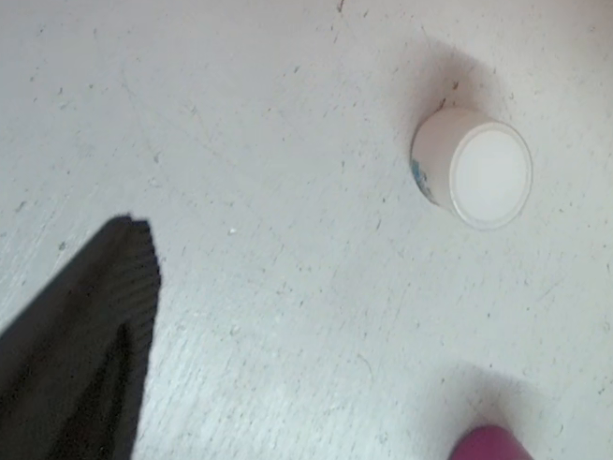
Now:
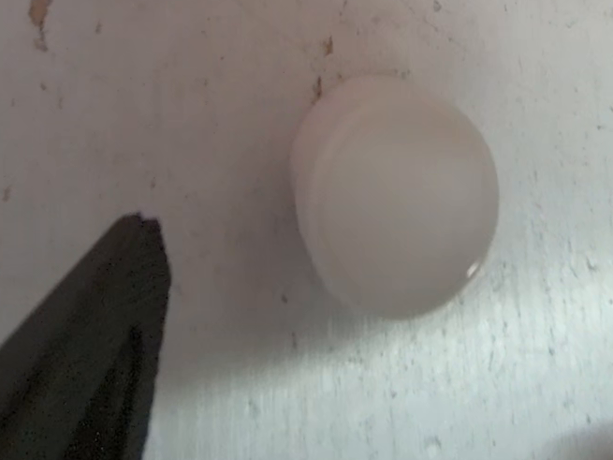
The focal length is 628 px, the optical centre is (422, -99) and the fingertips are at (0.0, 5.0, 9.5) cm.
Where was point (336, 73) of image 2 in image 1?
[453, 101]
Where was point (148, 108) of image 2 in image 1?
[368, 66]
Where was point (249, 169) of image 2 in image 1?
[396, 124]
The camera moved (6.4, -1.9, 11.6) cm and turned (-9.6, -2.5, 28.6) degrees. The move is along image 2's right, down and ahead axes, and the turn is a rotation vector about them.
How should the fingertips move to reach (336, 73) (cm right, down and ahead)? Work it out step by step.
Same point in image 1: (453, 101)
Lens distortion: small
Without the rotation = (453, 101) rotated by (9.6, 2.5, -28.6) degrees = (542, -49)
Disparity in x = 542 − 336 = 206 px
Pixels from centre = 542 − 422 = 120 px
Depth = (focal length × move right − pixels from centre × move ahead) ÷ disparity = (628 × 6.4 − 120 × 11.6) ÷ 206 = (4019.2 − 1392) ÷ 206 = 2627.2 ÷ 206 = 12.8 cm
Right of the camera ≈ -1.8 cm
Down from the camera ≈ 3.3 cm
Offset = (right, down, depth) − fingertips = (-1.8, 3.3, 12.8) − (0.0, 5.0, 9.5) = (-1.8, -1.7, 3.3) cm
Is that point where the fingertips would close? no
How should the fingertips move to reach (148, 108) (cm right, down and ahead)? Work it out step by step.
Same point in image 1: (368, 66)
Lens distortion: small
Without the rotation = (368, 66) rotated by (9.6, 2.5, -28.6) degrees = (453, -40)
Disparity in x = 453 − 148 = 305 px
Pixels from centre = 453 − 422 = 31 px
Depth = (focal length × move right − pixels from centre × move ahead) ÷ disparity = (628 × 6.4 − 31 × 11.6) ÷ 305 = (4019.2 − 359.6) ÷ 305 = 3659.6 ÷ 305 = 12.0 cm
Right of the camera ≈ -5.2 cm
Down from the camera ≈ 3.7 cm
Offset = (right, down, depth) − fingertips = (-5.2, 3.7, 12.0) − (0.0, 5.0, 9.5) = (-5.2, -1.3, 2.5) cm
Is that point where the fingertips would close? no
